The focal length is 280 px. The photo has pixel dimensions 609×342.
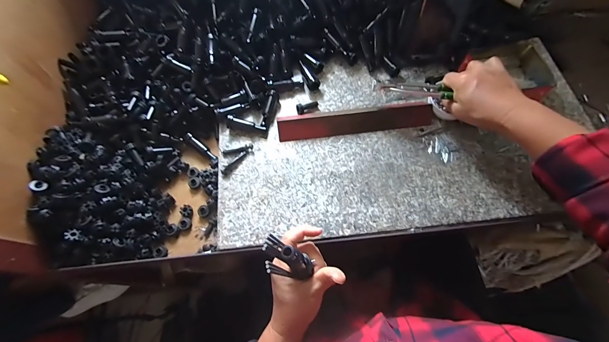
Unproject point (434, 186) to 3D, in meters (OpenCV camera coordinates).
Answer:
(0.204, 0.025, 0.439)

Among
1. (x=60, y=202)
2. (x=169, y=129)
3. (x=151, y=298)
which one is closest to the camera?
(x=60, y=202)

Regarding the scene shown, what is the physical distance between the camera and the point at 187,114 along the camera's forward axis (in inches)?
18.92

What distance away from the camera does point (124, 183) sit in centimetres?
42.1

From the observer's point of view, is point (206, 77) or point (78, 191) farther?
point (206, 77)

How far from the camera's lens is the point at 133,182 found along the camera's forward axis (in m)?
0.428

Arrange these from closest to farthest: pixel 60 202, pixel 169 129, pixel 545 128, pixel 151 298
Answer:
1. pixel 545 128
2. pixel 60 202
3. pixel 169 129
4. pixel 151 298

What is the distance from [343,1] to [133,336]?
4.358ft

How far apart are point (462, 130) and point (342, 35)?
27.8 centimetres

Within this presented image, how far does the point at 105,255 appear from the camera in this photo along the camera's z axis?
409 millimetres

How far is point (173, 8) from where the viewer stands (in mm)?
516

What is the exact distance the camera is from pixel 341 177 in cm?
44.7

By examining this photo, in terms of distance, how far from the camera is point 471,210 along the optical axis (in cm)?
42.4

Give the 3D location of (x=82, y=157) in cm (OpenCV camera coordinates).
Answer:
(-32.8, -2.0, 41.4)

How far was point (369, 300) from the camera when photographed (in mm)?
719

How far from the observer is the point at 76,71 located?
1.618ft

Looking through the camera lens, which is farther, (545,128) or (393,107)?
(393,107)

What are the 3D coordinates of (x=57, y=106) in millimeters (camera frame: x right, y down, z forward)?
(-406, -107, 461)

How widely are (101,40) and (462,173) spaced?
64.5 centimetres

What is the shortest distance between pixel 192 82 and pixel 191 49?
0.216 ft

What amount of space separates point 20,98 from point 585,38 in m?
1.030

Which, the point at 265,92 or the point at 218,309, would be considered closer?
the point at 265,92

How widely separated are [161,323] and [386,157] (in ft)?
3.626
